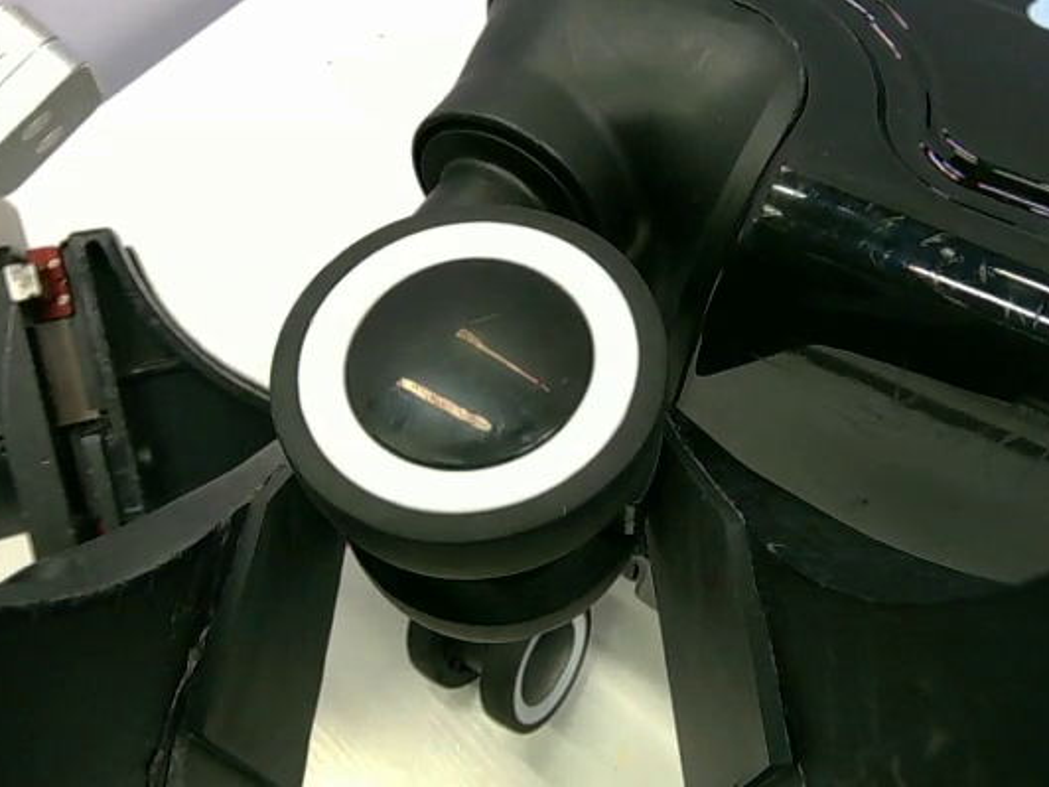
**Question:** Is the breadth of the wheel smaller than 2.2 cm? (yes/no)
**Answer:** No.

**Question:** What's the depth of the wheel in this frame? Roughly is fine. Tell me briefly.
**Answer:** Somewhere near 10 cm.

